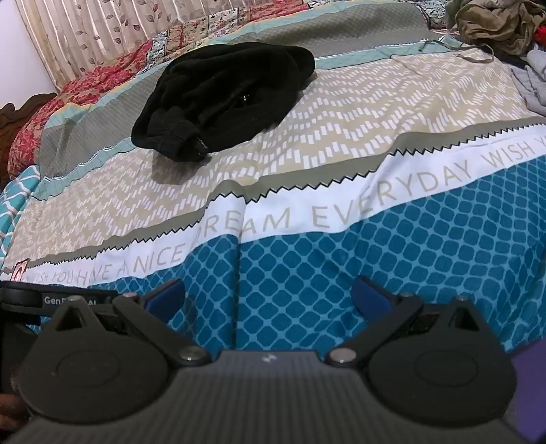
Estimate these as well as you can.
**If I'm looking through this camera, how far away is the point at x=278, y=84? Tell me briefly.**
290 millimetres from the camera.

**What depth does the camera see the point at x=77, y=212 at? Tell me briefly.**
It's about 362 millimetres away.

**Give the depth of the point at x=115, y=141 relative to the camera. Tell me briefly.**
576 millimetres.

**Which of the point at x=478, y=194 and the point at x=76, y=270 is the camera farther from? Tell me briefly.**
The point at x=76, y=270, by depth.

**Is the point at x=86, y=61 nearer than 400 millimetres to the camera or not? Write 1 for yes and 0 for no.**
0

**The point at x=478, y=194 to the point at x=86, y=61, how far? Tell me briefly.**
1715 millimetres

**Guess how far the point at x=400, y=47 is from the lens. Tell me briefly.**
Roughly 350 millimetres.

